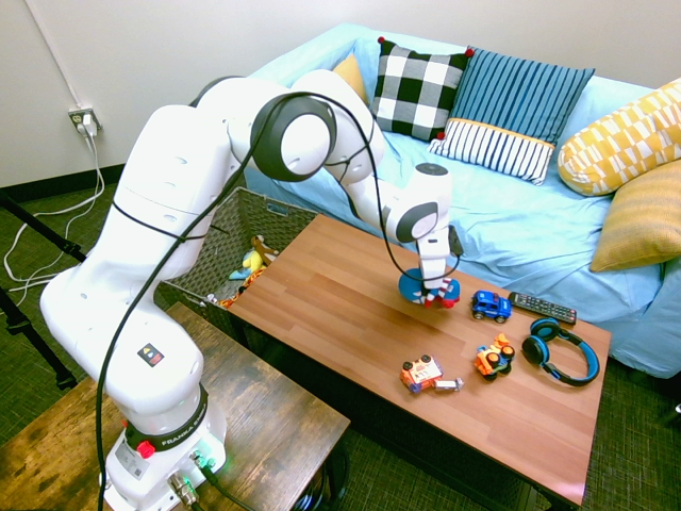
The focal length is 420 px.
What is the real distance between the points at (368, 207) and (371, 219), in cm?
2.7
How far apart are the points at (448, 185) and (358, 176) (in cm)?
29.2
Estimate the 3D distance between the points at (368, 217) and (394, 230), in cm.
6.9
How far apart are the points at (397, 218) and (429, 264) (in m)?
0.154
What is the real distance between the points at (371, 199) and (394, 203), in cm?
5.3
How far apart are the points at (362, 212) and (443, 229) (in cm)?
18.5
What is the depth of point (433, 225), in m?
0.849
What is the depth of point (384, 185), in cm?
87.7
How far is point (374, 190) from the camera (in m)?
0.867
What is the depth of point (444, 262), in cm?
91.0
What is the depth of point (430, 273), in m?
0.922
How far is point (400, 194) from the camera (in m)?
0.846
